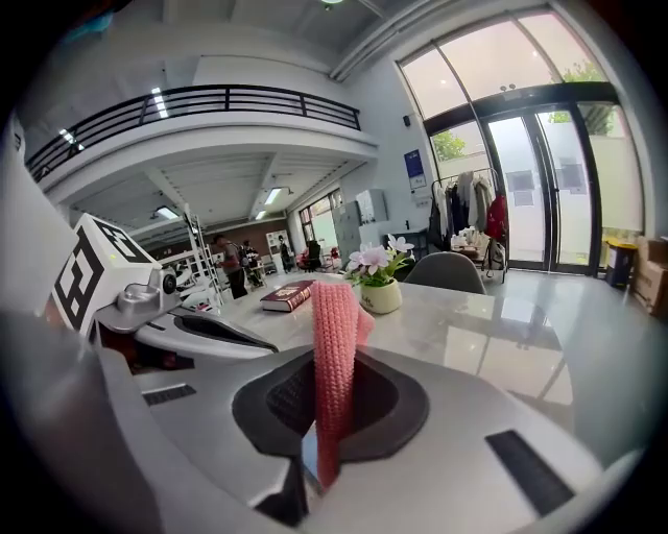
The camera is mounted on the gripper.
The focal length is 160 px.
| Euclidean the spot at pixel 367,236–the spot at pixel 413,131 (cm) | 218.5 |
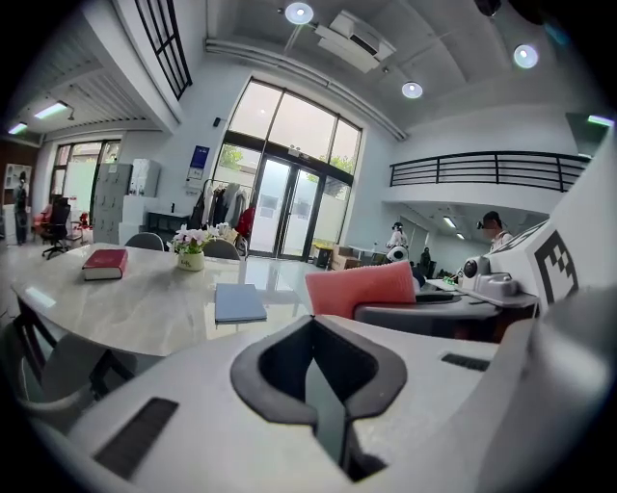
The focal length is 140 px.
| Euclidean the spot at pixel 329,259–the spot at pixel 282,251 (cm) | 125.1 |
